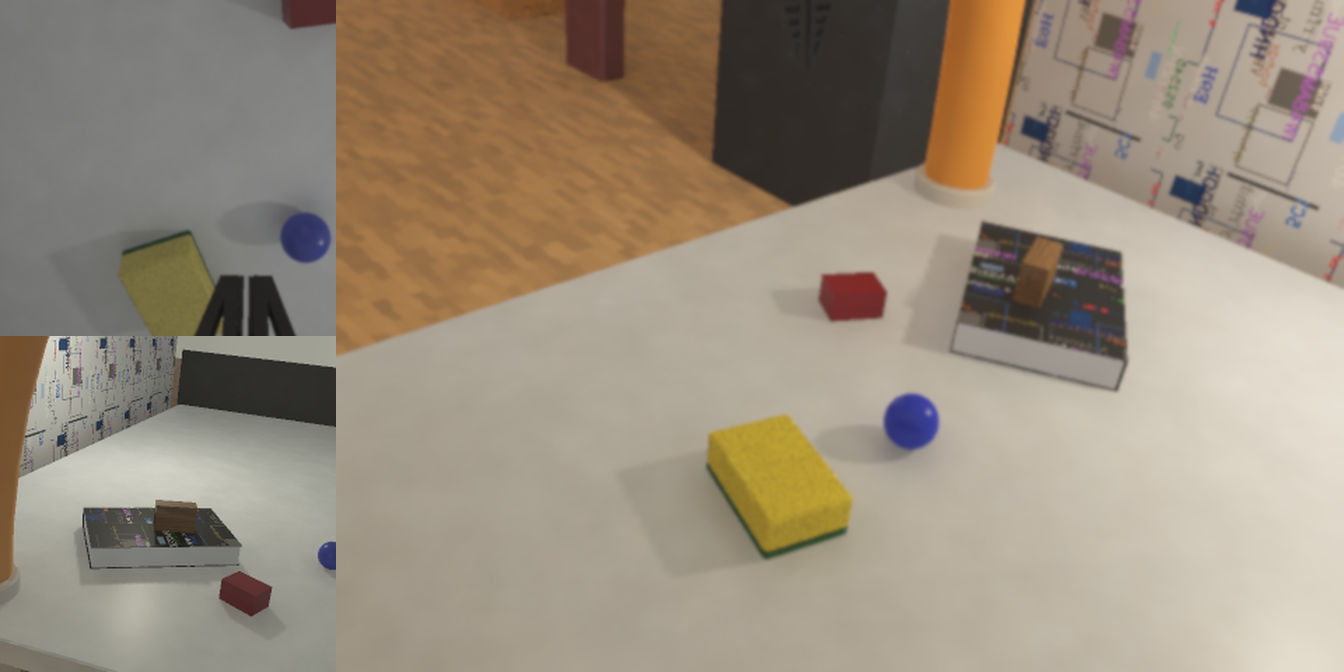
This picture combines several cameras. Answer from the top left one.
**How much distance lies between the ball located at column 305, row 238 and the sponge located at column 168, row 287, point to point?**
11.1 cm

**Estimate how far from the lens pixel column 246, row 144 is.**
34.4 cm

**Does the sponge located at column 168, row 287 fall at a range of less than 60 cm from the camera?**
Yes

